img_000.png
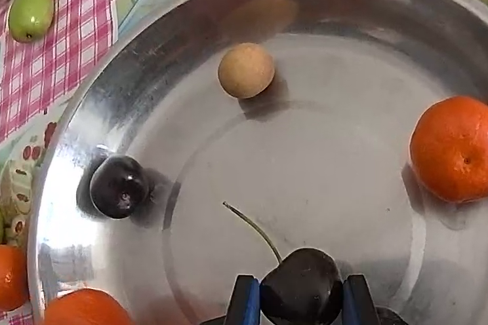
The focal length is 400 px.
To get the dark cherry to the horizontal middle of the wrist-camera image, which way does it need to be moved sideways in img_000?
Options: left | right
right
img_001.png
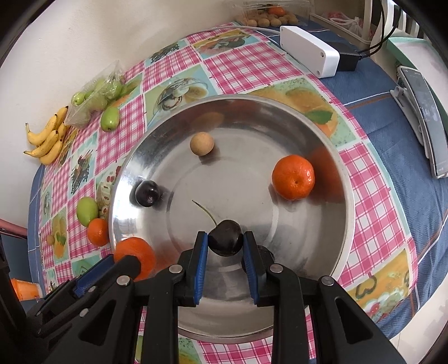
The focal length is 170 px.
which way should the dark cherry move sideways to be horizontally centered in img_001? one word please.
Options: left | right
right
